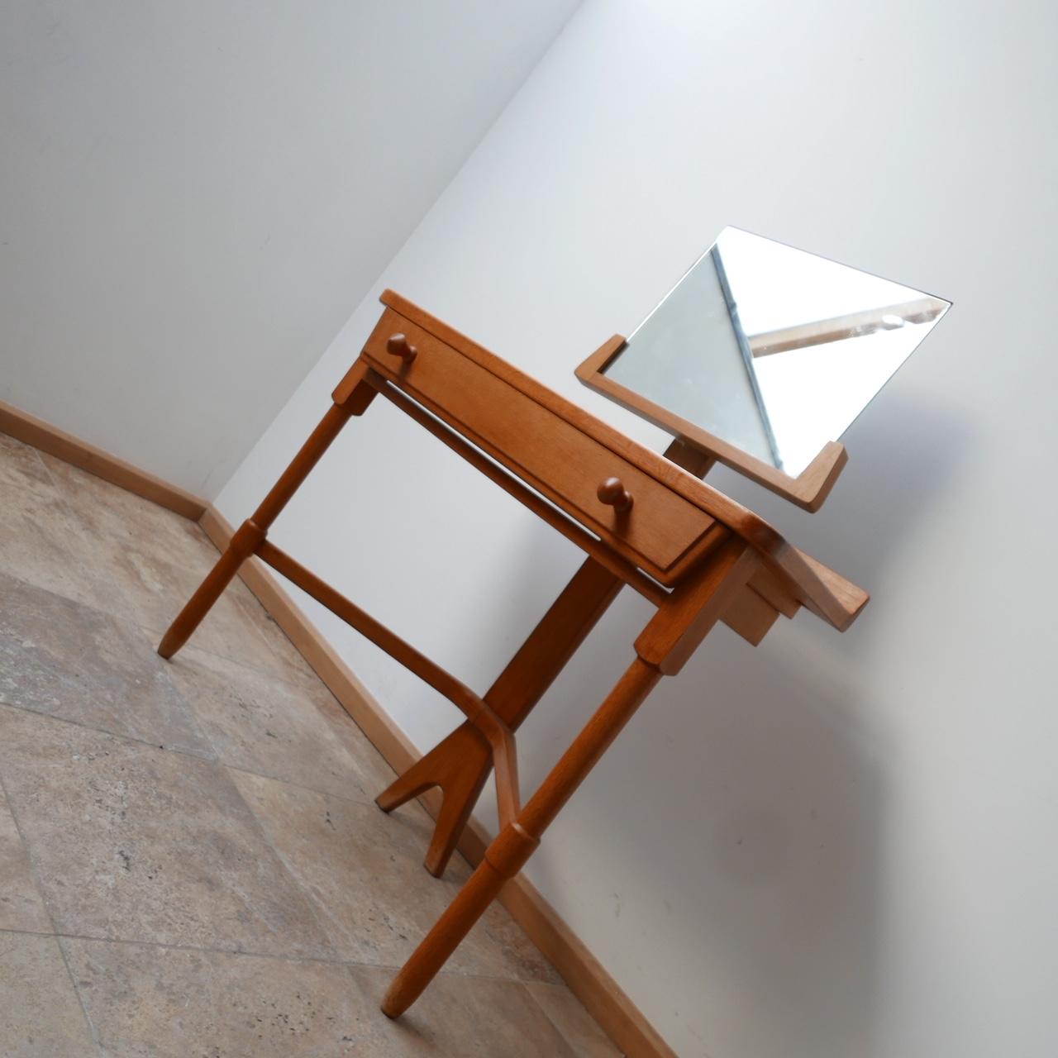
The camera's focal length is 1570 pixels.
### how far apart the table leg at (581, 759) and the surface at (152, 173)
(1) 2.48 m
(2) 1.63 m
2

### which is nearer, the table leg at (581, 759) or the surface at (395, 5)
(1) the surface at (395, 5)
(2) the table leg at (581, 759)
2

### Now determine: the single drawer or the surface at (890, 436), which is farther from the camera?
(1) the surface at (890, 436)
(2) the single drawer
1

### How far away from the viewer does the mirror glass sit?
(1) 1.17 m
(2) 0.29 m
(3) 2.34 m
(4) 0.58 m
3

